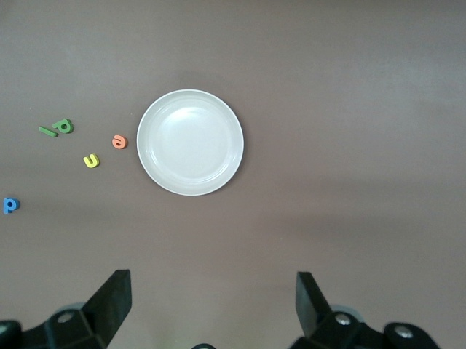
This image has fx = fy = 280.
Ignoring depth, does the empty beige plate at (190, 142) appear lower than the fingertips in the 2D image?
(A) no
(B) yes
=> A
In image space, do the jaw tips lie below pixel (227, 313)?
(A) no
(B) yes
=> A
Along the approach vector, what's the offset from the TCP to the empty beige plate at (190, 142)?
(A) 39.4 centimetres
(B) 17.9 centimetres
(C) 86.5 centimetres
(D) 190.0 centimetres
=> A
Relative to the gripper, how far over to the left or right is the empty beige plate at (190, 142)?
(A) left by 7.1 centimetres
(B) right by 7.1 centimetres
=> A
